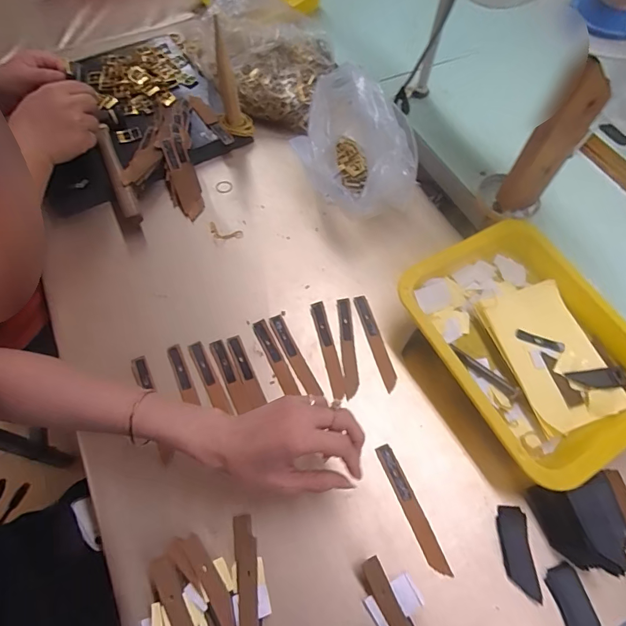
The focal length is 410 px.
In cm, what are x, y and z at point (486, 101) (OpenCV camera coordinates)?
(28.6, -34.9, 67.7)

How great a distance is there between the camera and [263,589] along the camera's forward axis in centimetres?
36.6

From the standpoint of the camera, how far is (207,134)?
0.61 m

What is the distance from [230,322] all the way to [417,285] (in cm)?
22.2

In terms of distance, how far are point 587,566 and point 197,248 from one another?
21.48 inches

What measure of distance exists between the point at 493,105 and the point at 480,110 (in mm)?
22

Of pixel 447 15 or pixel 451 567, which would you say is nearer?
pixel 451 567

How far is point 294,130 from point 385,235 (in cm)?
24.4

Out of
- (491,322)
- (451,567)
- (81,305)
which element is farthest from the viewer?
(81,305)

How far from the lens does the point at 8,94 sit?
55.9 cm

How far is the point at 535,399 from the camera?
429 millimetres

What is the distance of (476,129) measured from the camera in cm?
71.7

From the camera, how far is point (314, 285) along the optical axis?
1.729 ft

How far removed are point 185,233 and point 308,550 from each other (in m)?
0.41

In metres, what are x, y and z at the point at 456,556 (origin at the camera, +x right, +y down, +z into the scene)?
(0.135, 0.228, 0.384)

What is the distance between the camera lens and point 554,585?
1.229 feet

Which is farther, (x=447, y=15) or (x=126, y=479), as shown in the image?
(x=447, y=15)

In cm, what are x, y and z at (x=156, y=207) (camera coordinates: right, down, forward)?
(-22.2, -14.9, 58.2)

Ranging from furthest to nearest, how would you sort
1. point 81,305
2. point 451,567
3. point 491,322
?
point 81,305, point 491,322, point 451,567

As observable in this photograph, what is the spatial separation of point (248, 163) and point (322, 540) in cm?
50.8

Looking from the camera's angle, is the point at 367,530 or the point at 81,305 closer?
the point at 367,530

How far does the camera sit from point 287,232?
1.842ft

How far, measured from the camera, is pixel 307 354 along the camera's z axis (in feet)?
1.56
